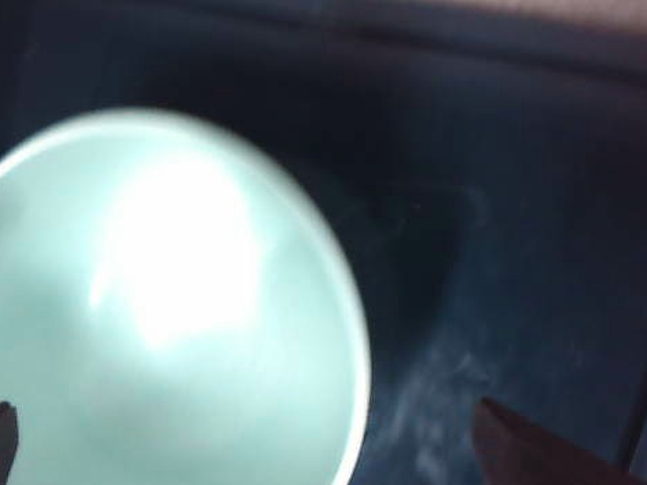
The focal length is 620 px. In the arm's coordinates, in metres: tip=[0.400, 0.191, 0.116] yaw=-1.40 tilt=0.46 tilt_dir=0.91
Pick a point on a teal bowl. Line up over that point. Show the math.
Teal bowl: pixel (139, 355)
Spot straight below the gripper: (314, 366)
Gap right in the picture: about -0.063 m
Gap up in the picture: about -0.002 m
Picture right, in the arm's axes = (cos(yaw), sin(yaw)) = (cos(-1.40), sin(-1.40)) = (0.170, -0.985)
Picture up, in the arm's axes = (-sin(yaw), cos(yaw)) = (0.985, 0.170)
Move = gap right * picture right + gap up * picture up = -0.063 * (0.170, -0.985) + (-0.002) * (0.985, 0.170) = (-0.013, 0.062) m
Target = tip + move = (0.400, 0.191) + (-0.013, 0.062) = (0.387, 0.253) m
Length of the move = sqrt((-0.013)^2 + 0.062^2) = 0.063 m
Lined up before moving (within 0.02 m)? 0.063 >= 0.02, so no
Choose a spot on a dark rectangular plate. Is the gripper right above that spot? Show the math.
Dark rectangular plate: pixel (508, 220)
Spot straight below the gripper: (314, 366)
Gap right in the picture: about 0.052 m
Gap up in the picture: about 0.044 m
Picture right, in the arm's axes = (cos(yaw), sin(yaw)) = (cos(-1.40), sin(-1.40)) = (0.170, -0.985)
Picture up, in the arm's axes = (-sin(yaw), cos(yaw)) = (0.985, 0.170)
Move = gap right * picture right + gap up * picture up = 0.052 * (0.170, -0.985) + 0.044 * (0.985, 0.170) = (0.052, -0.044) m
Target = tip + move = (0.400, 0.191) + (0.052, -0.044) = (0.452, 0.147) m
Length of the move = sqrt(0.052^2 + (-0.044)^2) = 0.068 m
Lined up (within 0.02 m)? 0.068 >= 0.02, so no
